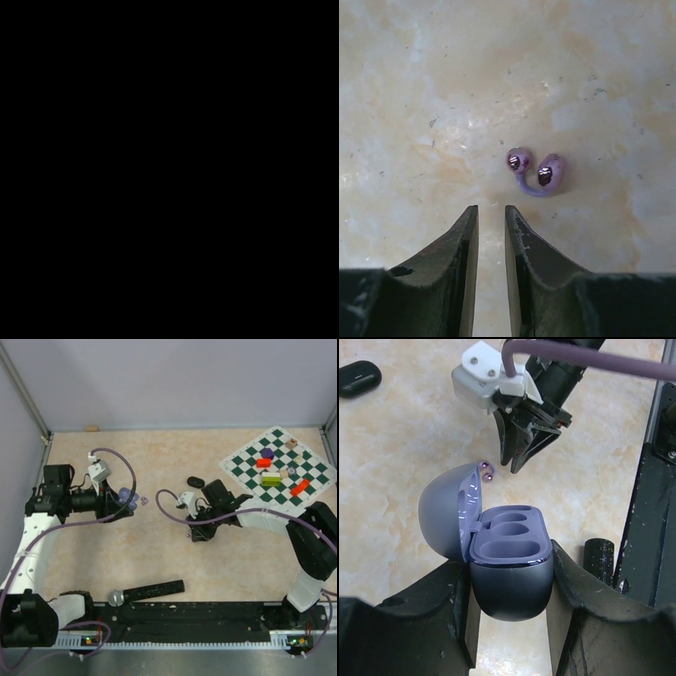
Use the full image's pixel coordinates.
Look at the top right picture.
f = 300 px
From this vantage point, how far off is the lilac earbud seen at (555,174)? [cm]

The camera is 15.3 centimeters from the lilac earbud seen at (555,174).

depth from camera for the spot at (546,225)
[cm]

It's about 16.5 centimeters away.

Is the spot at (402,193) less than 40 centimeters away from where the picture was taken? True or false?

true

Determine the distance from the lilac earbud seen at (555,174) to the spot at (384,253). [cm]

My estimate is 12.0 centimeters.

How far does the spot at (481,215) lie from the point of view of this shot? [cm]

That's 17.2 centimeters.

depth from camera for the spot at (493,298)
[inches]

I'd estimate 7.1 inches.

